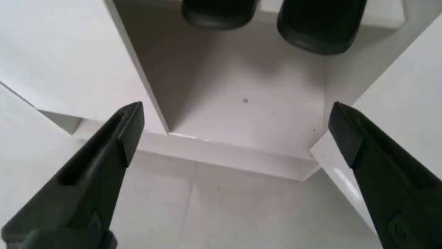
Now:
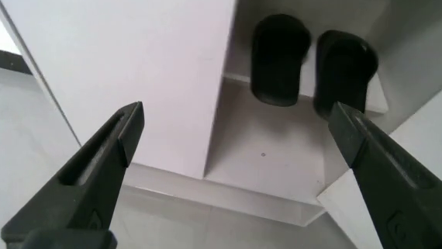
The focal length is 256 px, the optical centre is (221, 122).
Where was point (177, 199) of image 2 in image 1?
[161, 155]
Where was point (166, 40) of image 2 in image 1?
out of view
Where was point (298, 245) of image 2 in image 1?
[296, 201]
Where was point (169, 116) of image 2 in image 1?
[91, 61]
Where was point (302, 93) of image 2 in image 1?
[263, 7]
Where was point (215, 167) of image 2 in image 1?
[184, 121]
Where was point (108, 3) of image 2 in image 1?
out of view
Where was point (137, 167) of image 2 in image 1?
hidden
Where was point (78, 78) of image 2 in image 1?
out of view
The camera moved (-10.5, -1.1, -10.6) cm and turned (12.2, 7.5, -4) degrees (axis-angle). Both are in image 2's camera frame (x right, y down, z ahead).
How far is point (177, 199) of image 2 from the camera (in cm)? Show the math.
In image 1: (161, 155)
Lens distortion: small
With the camera's turn undone = (161, 155) rotated by (-12.2, -7.5, 4) degrees = (116, 210)
Disparity in x = 116 - 177 = -61 px
Pixels from centre = 116 - 221 = -105 px
Depth = (focal length * move right - pixels from centre * move ahead) / disparity = (256 * (-10.5) - (-105) * (-10.6)) / (-61) = (-2688 - 1113) / (-61) = -3801 / (-61) = 62.3 cm
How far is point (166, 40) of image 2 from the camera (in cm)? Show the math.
In image 1: out of view, so can't triangulate
Estimated depth: about 28.9 cm
